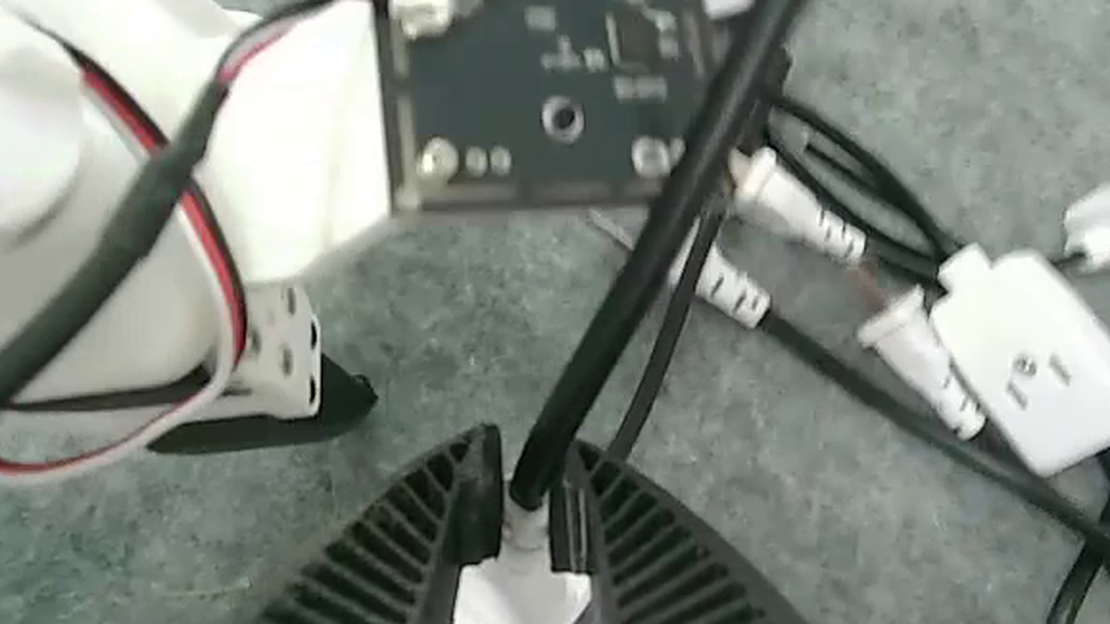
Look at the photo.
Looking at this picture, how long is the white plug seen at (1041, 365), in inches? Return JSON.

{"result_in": 2}

